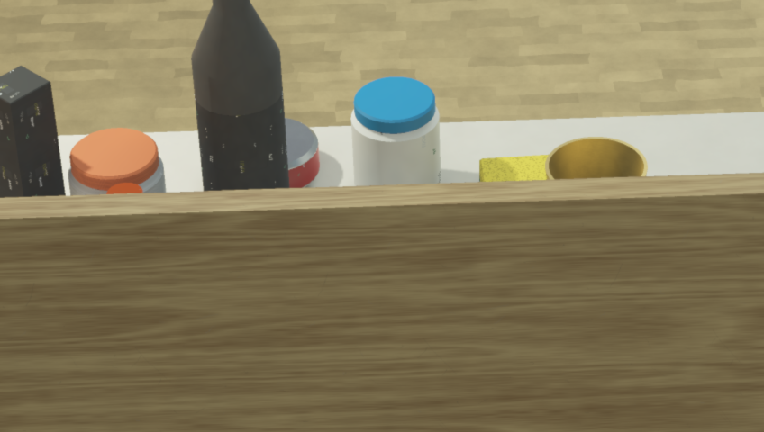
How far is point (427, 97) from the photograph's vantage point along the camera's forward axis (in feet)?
7.61

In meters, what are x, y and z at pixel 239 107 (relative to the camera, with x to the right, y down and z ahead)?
(-0.121, -0.092, 2.216)

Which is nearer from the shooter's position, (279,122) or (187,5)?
(279,122)

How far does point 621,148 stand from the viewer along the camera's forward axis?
7.391 ft

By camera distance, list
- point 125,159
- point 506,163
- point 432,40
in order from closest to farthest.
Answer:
point 125,159, point 506,163, point 432,40

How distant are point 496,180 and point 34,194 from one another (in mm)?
415

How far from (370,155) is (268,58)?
0.16m

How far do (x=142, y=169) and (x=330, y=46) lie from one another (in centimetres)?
181.9

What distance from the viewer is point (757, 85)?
12.721 feet

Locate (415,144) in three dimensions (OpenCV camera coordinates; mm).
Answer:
(30, -63, 2309)

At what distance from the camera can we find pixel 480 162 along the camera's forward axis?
237.1 cm

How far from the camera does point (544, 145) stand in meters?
2.43

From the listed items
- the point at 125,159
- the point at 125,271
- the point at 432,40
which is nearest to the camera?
the point at 125,271

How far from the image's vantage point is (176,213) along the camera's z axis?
4.829ft

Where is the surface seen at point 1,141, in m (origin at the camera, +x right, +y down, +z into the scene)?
(-0.321, -0.063, 2.208)

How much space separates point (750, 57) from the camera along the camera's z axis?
393.8 cm

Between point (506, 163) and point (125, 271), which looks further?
point (506, 163)

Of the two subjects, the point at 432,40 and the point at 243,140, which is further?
the point at 432,40

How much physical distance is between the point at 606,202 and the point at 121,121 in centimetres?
244.6

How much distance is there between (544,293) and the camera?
4.949ft

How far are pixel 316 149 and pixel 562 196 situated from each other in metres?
0.93

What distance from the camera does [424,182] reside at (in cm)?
233.9

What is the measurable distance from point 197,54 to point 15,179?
0.19m
